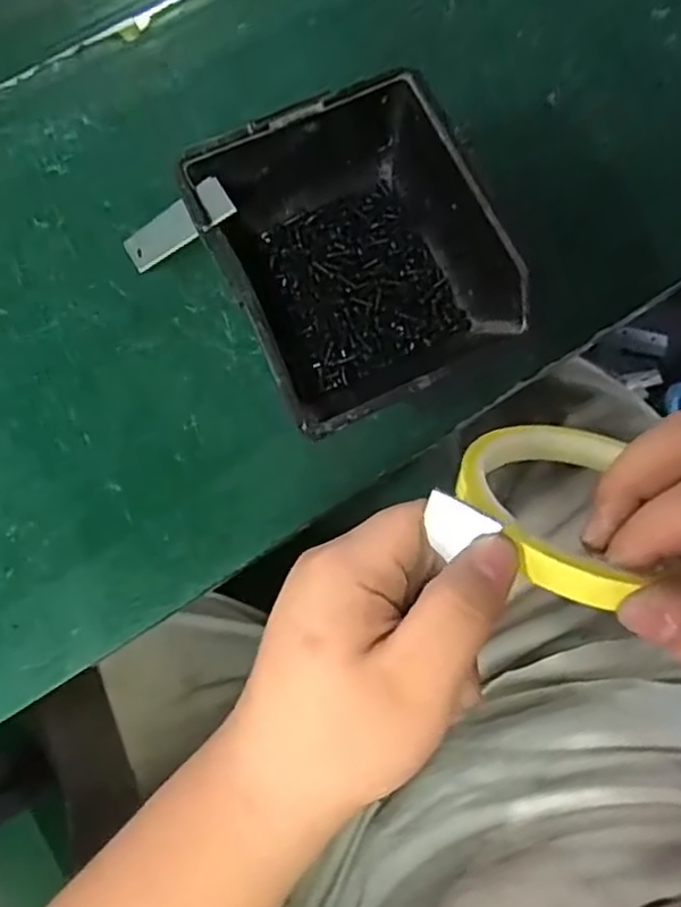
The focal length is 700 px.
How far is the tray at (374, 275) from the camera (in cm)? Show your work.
Opposite edges: (286, 108), (430, 384)
Real span ≈ 14.3 cm
Span in the image = √((430 − 286)² + (384 − 108)²) = 311 px
Distance from the camera = focal length × real span / span in the image = 700 × 14.3 / 311 = 32.2 cm
